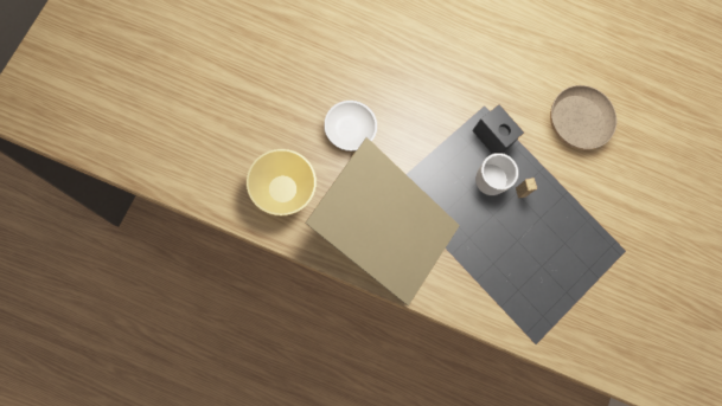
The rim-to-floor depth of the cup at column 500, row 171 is 0.045 m.
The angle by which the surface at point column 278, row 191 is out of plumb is 89 deg.
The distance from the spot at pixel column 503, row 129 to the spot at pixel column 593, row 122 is 0.189 m.
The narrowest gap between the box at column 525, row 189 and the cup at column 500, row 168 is 0.014 m.
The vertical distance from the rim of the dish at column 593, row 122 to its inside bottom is 0.023 m.
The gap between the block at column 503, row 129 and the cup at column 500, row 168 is 0.011 m.
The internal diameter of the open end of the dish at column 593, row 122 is 0.117 m.
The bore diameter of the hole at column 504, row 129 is 0.022 m.
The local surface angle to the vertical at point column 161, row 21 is 90 deg.
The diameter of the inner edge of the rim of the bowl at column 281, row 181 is 0.103 m.
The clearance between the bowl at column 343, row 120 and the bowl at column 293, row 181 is 0.063 m.
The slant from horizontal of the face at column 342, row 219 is 30 deg.
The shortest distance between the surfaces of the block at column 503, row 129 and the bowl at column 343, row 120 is 0.170 m.
